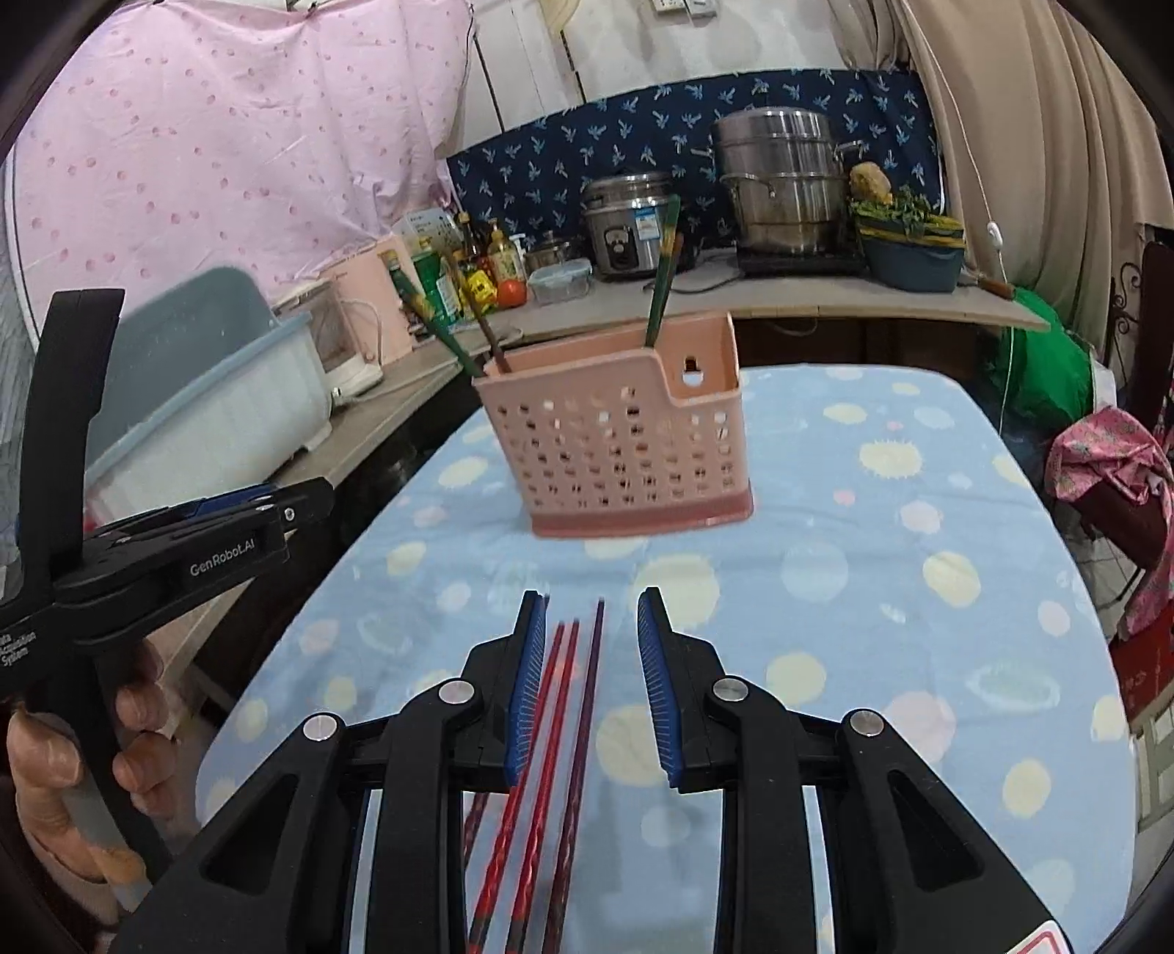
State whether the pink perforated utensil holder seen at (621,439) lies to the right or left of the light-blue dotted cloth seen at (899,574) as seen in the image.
left
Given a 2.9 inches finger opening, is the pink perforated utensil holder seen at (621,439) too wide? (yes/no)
Yes
